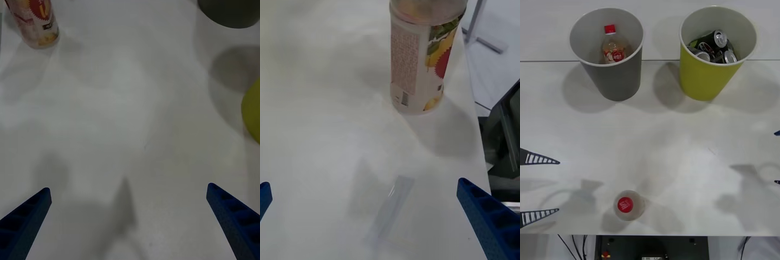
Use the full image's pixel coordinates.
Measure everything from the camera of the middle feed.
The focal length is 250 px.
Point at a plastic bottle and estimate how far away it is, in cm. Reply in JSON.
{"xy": [425, 34], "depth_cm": 21.1}
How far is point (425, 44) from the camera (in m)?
0.22
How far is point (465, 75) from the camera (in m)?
0.35
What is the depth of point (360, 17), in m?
0.44
